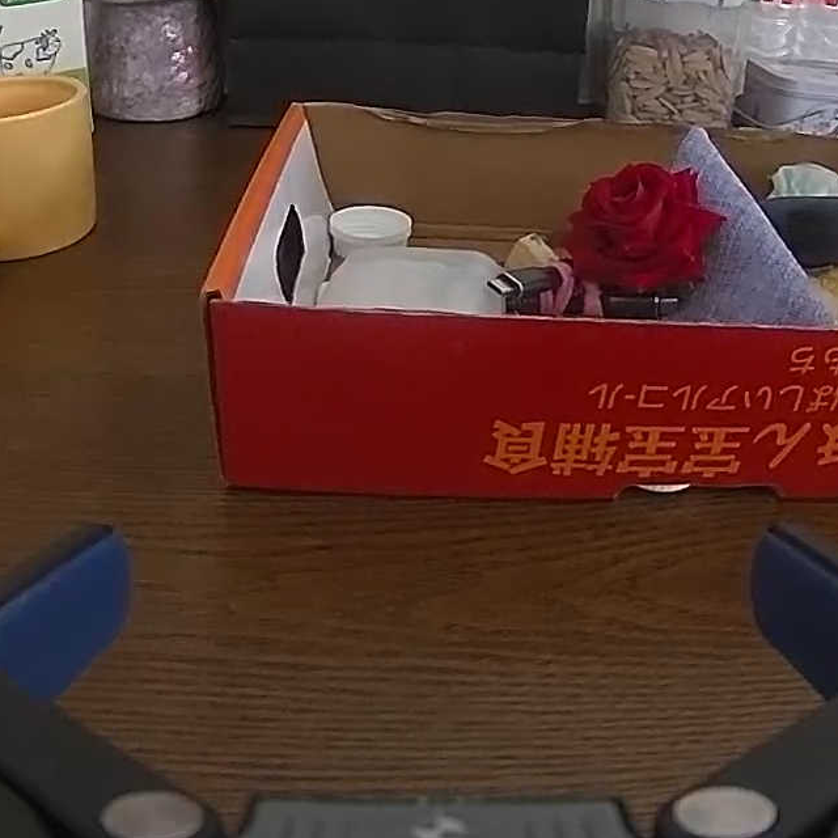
[INFO] far object the red box at (659, 427) vs the rose at (639, 231): rose
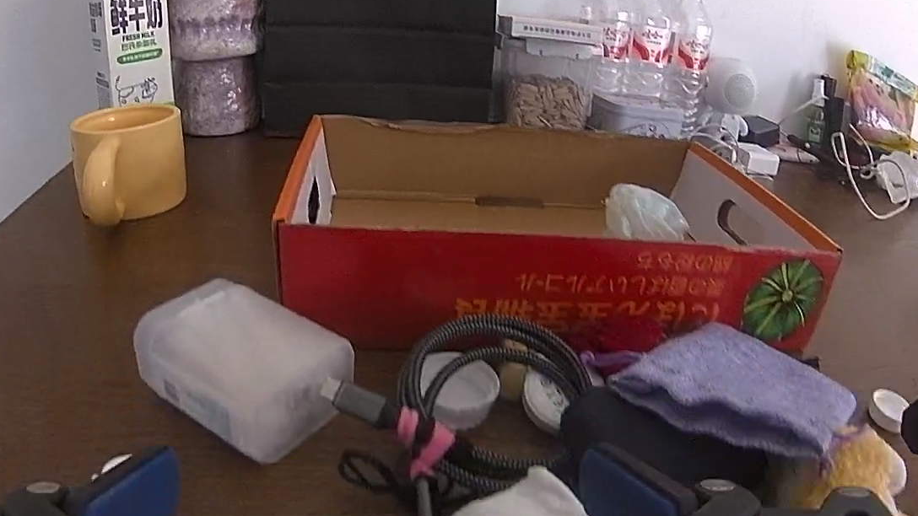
[INFO] far object the pale green crumpled bag at (643, 213) vs the translucent white case at (242, 368): pale green crumpled bag
